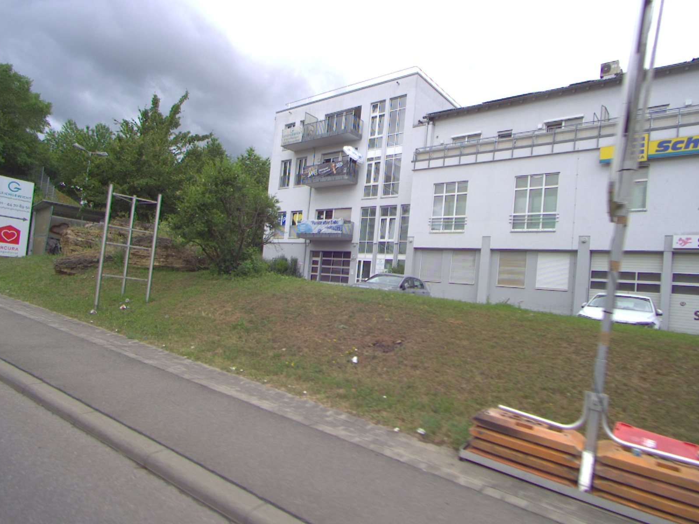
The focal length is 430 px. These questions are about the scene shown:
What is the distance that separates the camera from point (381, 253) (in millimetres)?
34033

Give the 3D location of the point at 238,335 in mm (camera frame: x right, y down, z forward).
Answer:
(-1805, 1154, 7043)

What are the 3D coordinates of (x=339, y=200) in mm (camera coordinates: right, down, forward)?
(-746, -4650, 34195)

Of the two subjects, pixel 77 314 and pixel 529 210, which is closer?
pixel 77 314

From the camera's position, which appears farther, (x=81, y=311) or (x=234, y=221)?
(x=234, y=221)

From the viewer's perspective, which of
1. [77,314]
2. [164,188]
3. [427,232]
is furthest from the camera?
[427,232]

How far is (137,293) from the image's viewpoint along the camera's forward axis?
9.58 metres

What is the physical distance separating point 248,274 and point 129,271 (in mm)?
3374

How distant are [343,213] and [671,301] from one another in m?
21.9

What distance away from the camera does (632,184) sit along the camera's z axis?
3.34m

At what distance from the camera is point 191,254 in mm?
11517

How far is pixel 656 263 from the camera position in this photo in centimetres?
1935

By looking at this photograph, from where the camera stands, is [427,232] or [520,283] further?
[427,232]

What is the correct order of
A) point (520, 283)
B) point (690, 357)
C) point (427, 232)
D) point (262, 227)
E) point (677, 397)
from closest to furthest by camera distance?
point (677, 397)
point (690, 357)
point (262, 227)
point (520, 283)
point (427, 232)

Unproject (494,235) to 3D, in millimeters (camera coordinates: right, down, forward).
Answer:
(8131, -1446, 24055)

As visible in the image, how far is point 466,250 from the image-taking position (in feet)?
83.4

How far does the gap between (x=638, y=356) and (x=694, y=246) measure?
1692 centimetres

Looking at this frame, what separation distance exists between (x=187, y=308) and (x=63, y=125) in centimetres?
5828

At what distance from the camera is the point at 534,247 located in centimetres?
2257

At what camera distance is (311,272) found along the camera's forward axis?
35893 mm

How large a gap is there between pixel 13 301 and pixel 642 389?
36.6 feet

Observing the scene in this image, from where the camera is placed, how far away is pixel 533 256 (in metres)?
22.8

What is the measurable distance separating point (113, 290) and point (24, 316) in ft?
8.42
